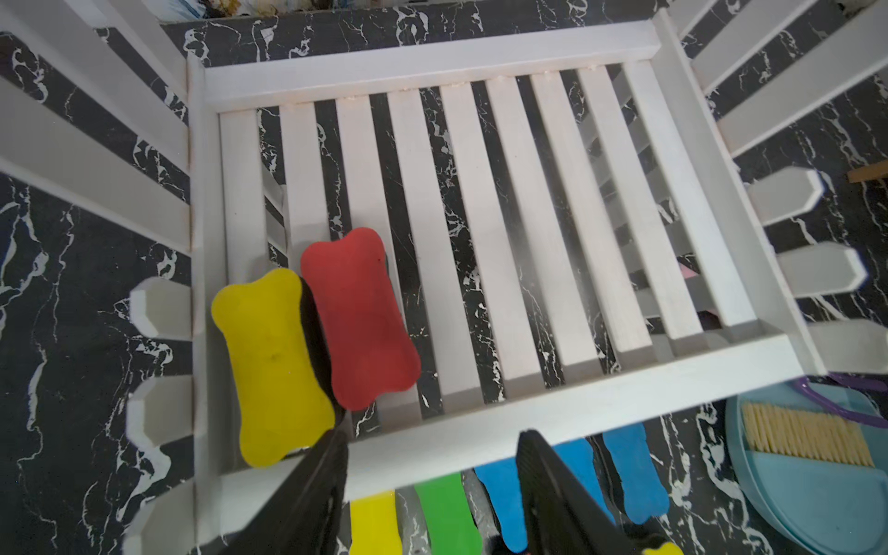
- side-to-side offset of the yellow eraser near (274, 366) from fingertips
[A] left 2.6 inches
[B] right 2.6 inches
- A
- What forward distance along the gripper's axis separates the fingertips from the yellow eraser near (274, 366)?
- 1.4 inches
